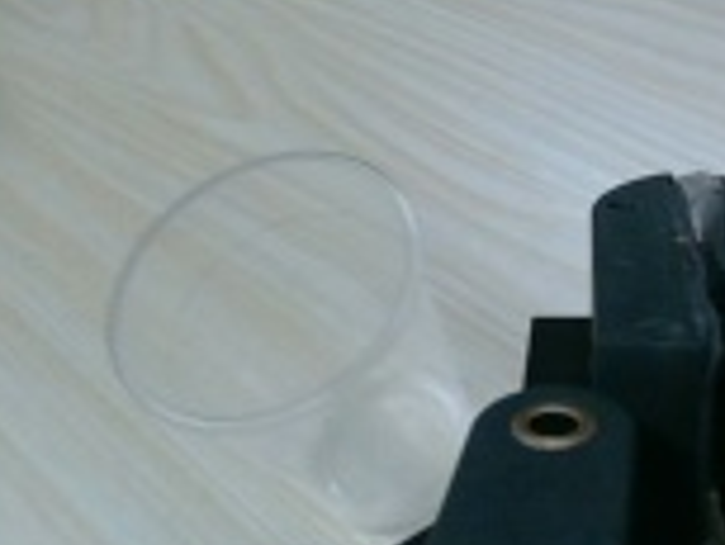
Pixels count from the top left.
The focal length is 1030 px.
Query: distance camera the spot at (x=191, y=120)
I need it in centimeters. Roughly is fine.
Result: 42 cm.
Query: Say the depth of the spot at (x=443, y=300). I need it in centimeters. Roughly is fine.
Result: 33 cm.
Query: Check which of the spot at (x=16, y=409) and the spot at (x=679, y=300) is farther from the camera.
Result: The spot at (x=16, y=409).
Query: dist the spot at (x=68, y=291) to the spot at (x=54, y=163) (centimeters)? Roughly is fine.
Result: 7 cm.
Query: Who is nearer to the camera, the spot at (x=694, y=263) or the spot at (x=54, y=163)?
Result: The spot at (x=694, y=263).
Query: Give me the direct distance from the spot at (x=443, y=300) to the spot at (x=191, y=120). I need it in centimeters. Roughly is fine.
Result: 14 cm.
Query: How far away from the viewer does the spot at (x=68, y=291) sit (centimeters)? Roughly is fine.
Result: 39 cm.
